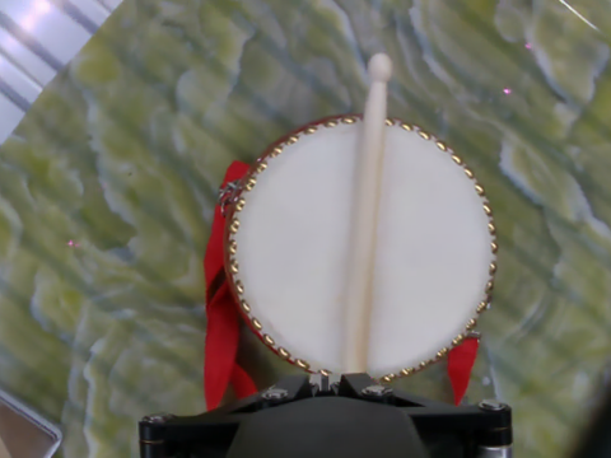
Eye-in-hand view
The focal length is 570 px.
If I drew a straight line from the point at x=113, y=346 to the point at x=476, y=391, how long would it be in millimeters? 289
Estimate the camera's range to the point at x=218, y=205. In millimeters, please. 450
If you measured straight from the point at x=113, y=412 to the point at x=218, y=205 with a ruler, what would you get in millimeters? 182
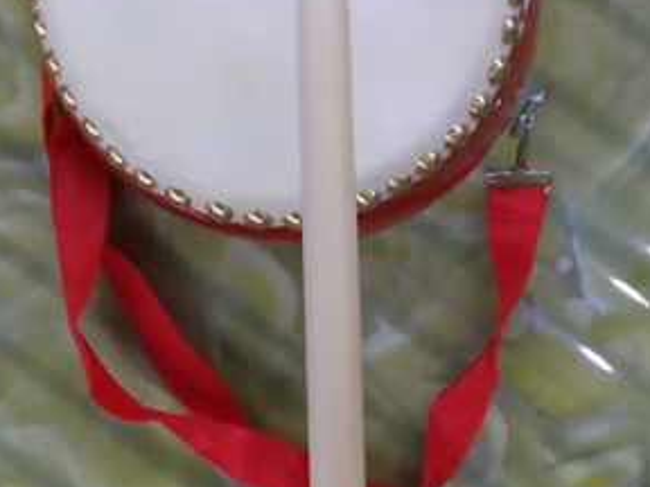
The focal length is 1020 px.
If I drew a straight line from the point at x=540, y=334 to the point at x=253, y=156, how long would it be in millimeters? 172
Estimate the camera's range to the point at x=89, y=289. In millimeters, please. 439
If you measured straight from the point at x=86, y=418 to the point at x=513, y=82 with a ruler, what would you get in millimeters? 247
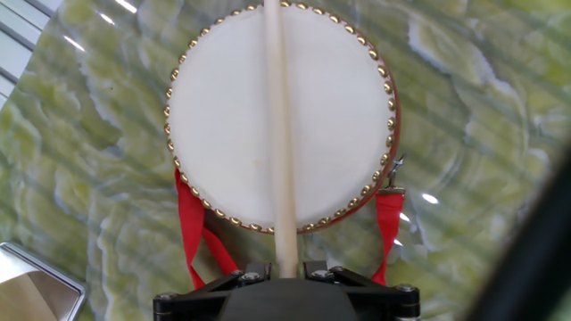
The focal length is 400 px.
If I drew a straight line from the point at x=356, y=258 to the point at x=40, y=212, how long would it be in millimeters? 327
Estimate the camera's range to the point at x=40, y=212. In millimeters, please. 420
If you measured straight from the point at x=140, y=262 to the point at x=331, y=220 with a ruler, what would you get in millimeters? 219
